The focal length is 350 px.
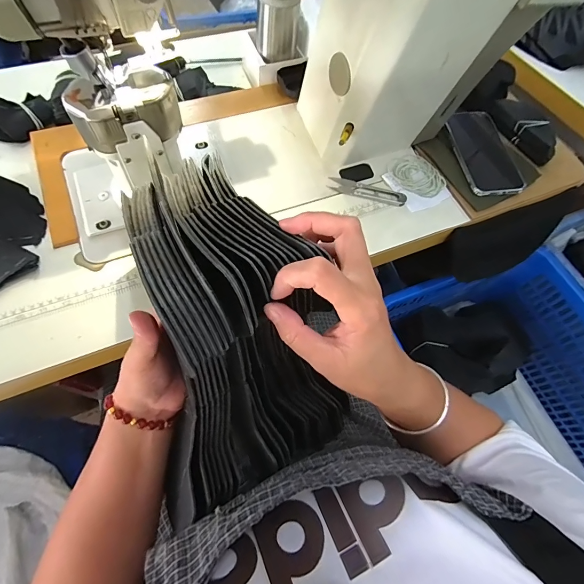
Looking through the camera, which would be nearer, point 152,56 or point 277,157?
point 152,56

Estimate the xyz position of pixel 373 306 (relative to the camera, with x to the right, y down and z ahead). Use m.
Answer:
(0.052, 0.008, 0.228)

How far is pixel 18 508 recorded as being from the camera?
0.484 meters

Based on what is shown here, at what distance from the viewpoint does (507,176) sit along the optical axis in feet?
1.728

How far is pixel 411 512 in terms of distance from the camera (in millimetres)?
242

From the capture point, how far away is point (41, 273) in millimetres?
420

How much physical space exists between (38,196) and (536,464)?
0.634m

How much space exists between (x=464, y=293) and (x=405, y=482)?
0.728 m

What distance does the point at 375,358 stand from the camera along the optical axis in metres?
0.240

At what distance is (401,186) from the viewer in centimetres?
52.9

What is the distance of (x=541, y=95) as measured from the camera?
70.6cm

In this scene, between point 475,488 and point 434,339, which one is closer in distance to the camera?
point 475,488

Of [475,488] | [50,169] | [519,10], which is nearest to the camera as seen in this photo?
[475,488]

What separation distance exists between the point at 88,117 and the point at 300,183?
0.290 metres

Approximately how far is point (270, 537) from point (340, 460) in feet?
0.221

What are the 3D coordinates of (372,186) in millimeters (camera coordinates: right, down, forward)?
(120, -163, 518)

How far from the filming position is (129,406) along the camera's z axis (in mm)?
295

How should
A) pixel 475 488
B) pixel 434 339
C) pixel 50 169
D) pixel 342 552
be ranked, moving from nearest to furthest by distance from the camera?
1. pixel 342 552
2. pixel 475 488
3. pixel 50 169
4. pixel 434 339

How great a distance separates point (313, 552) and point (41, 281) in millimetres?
409

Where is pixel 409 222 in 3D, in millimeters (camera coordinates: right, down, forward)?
(172, -106, 512)

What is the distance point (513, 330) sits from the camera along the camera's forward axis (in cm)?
83.4

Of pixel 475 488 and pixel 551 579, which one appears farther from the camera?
pixel 475 488

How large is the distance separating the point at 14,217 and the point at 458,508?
1.820 ft
